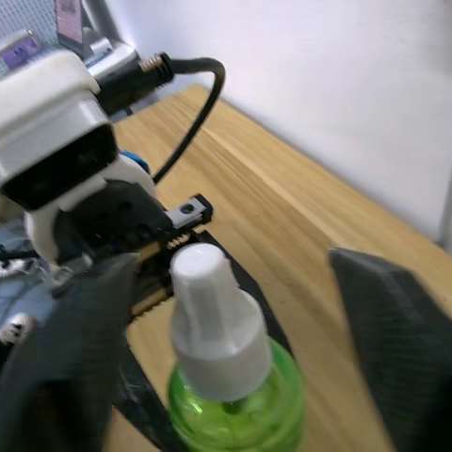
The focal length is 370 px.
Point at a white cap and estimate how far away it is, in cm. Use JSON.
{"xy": [217, 324], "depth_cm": 8.7}
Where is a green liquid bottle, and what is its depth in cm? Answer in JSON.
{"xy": [236, 397], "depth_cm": 9.6}
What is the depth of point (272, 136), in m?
0.43
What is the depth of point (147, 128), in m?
0.53
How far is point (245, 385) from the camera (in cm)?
9.4
